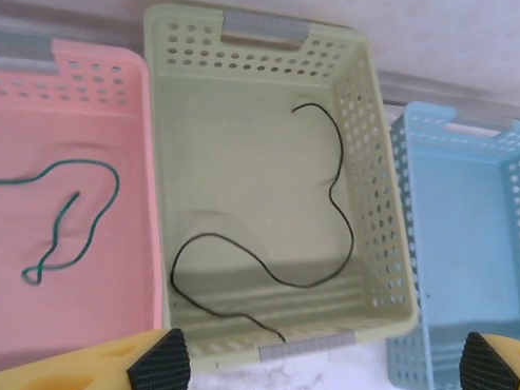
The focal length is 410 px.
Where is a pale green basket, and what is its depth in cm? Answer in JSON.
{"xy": [247, 167], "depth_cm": 41.7}
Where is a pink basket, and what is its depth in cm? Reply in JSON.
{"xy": [85, 111], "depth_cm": 36.0}
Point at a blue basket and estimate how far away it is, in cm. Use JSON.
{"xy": [494, 261], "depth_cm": 50.7}
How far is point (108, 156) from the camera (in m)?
0.365
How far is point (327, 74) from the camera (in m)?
0.446
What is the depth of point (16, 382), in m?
0.068
